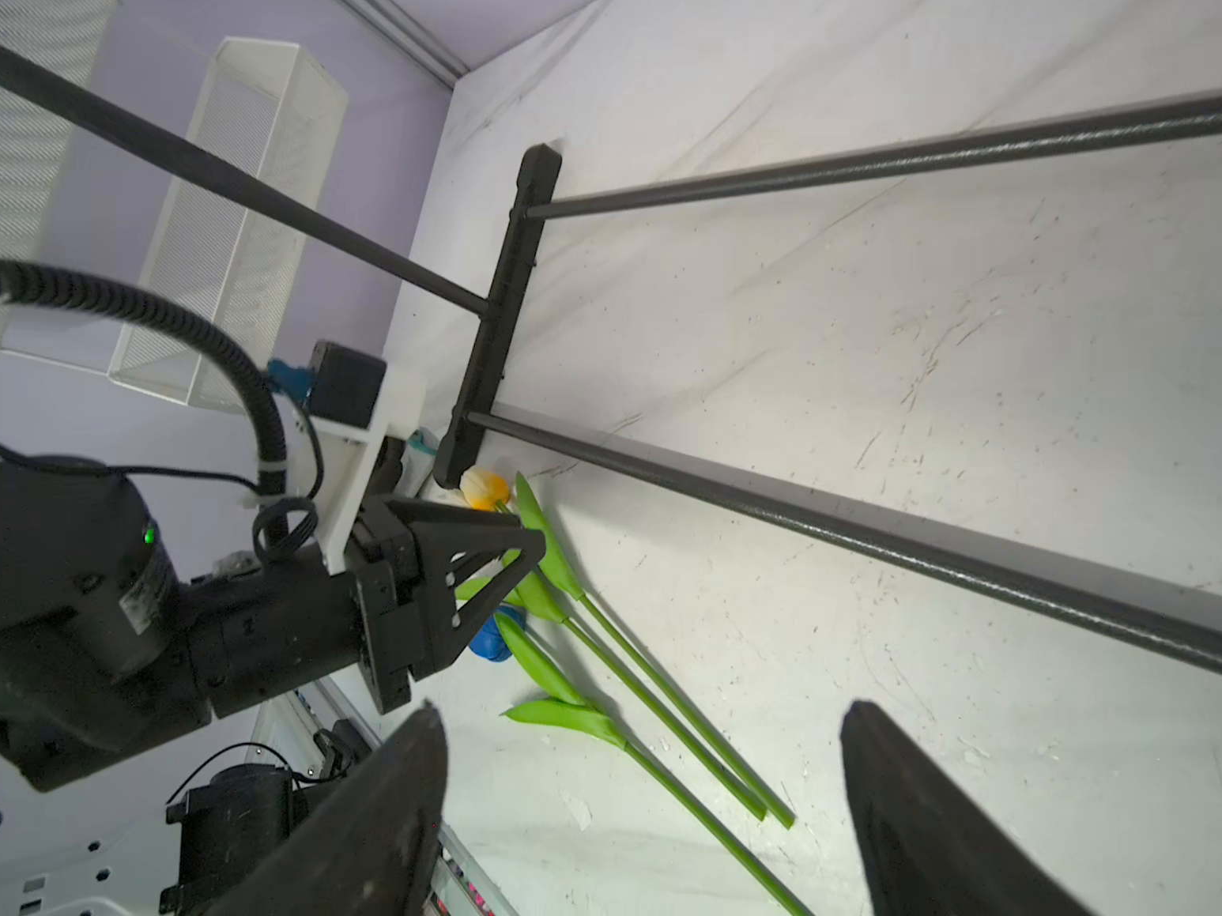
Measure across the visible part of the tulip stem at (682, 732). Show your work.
Actual span ≈ 16.3 cm
Edges: (568, 619), (765, 815)
Span in pixels = √((765 - 568)² + (815 - 619)²) = 278 px
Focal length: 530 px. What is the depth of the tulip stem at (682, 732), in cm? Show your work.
Distance = focal length × actual span / span in pixels = 530 × 16.3 / 278 = 31.1 cm
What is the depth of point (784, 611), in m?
0.285
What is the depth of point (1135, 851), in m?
0.188
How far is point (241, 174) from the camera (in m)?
0.339
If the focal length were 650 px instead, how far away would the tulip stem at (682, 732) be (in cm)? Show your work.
Distance = focal length × actual span / span in pixels = 650 × 16.3 / 278 = 38.1 cm
